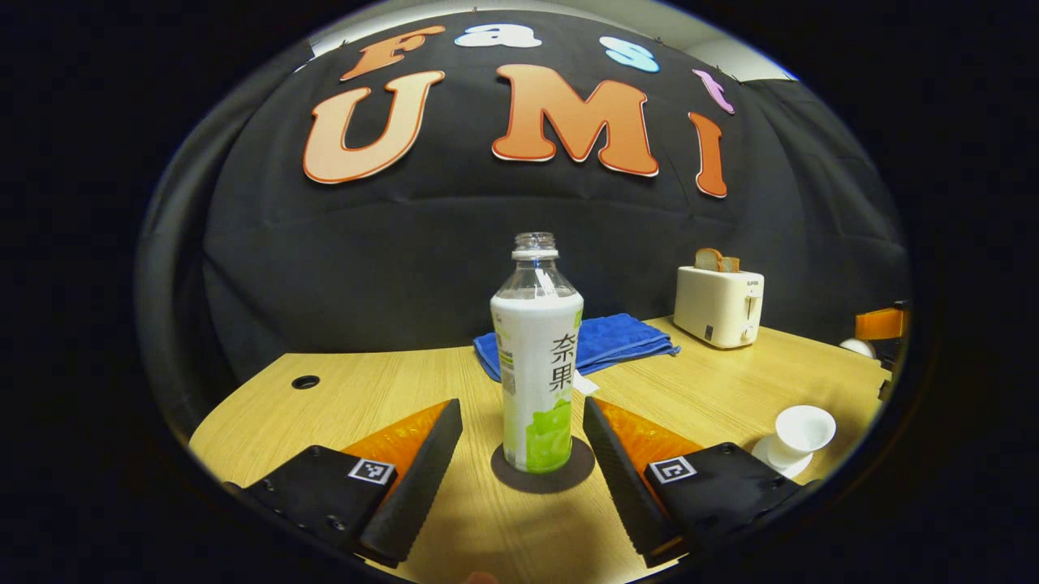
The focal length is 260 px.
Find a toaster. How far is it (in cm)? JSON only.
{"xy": [719, 298], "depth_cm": 39.5}
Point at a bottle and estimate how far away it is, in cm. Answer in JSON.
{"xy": [536, 302], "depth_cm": 14.7}
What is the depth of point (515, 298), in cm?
15.2
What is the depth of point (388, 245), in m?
0.426
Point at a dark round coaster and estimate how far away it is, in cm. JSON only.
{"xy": [546, 483], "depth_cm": 16.5}
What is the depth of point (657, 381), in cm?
32.9
